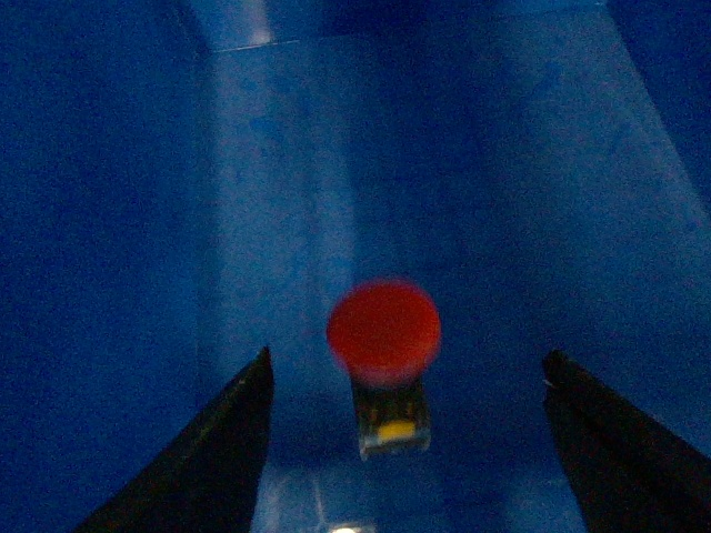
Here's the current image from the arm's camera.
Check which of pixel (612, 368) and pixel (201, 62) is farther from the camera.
Pixel (201, 62)

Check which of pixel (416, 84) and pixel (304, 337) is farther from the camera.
Pixel (416, 84)

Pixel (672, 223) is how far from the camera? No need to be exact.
27 centimetres

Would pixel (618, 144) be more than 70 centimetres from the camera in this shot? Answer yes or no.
No

